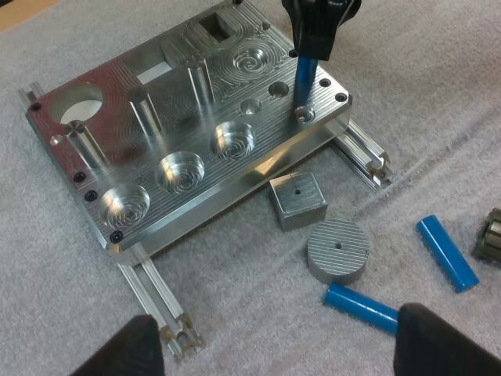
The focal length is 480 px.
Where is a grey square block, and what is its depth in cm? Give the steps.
Location: (298, 200)
Opposite edges: (290, 174), (306, 225)
Apparent span = √((306 - 290)² + (225 - 174)²) = 53 px
Physical span ≈ 4.6 cm
Depth = focal length · physical span / apparent span = 480 · 4.6 / 53 = 41.7 cm
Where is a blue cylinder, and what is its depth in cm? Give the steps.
Location: (446, 252)
Opposite edges: (424, 217), (469, 288)
Apparent span = √((469 - 424)² + (288 - 217)²) = 84 px
Physical span ≈ 6.5 cm
Depth = focal length · physical span / apparent span = 480 · 6.5 / 84 = 37.1 cm
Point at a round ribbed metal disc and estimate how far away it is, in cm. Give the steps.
Location: (338, 243)
Opposite edges: (338, 219), (338, 283)
Apparent span = 283 - 219 = 64 px
Physical span ≈ 5.1 cm
Depth = focal length · physical span / apparent span = 480 · 5.1 / 64 = 38.2 cm
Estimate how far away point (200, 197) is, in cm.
38.2
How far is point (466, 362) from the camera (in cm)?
7.8
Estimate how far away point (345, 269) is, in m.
0.372
